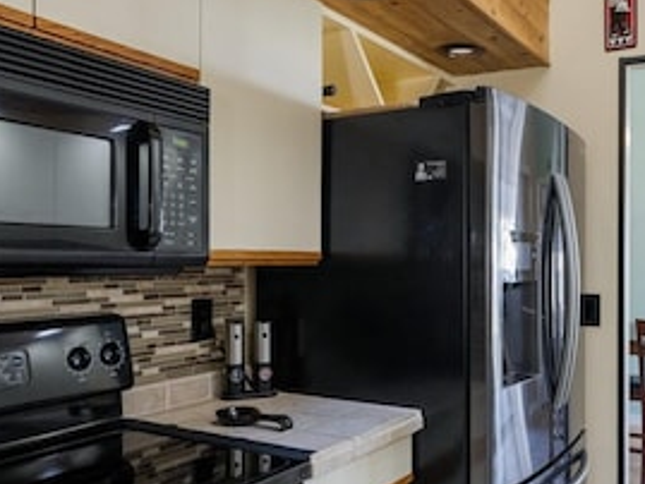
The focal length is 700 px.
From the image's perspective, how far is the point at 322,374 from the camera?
203cm

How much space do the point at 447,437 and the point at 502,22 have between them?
1.29 m

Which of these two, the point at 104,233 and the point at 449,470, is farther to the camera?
the point at 449,470

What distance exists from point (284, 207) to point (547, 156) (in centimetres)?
80

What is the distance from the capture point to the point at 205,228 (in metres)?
1.62

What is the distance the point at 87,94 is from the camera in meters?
1.41

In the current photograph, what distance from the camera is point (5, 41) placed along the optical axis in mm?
1287

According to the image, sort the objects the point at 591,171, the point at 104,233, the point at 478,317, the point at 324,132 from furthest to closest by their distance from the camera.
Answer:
1. the point at 591,171
2. the point at 324,132
3. the point at 478,317
4. the point at 104,233

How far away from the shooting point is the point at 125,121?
1477 millimetres

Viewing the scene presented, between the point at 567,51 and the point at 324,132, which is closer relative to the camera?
the point at 324,132

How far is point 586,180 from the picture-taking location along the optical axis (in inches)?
97.3

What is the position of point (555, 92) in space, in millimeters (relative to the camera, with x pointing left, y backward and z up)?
(-884, -2575, 562)

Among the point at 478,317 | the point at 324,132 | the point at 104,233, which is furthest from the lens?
the point at 324,132

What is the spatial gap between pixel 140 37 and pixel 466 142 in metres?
0.80

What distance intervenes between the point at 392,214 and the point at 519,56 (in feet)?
3.31

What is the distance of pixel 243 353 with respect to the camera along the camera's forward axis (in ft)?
6.86

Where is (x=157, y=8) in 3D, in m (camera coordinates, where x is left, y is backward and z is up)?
(0.34, -1.57, 0.49)

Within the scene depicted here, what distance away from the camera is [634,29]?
7.87 ft

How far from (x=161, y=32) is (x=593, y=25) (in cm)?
165

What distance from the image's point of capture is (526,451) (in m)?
1.88

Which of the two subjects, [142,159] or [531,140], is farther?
[531,140]

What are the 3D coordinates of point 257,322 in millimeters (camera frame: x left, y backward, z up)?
(184, -2154, -247)

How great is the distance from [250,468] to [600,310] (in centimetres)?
157
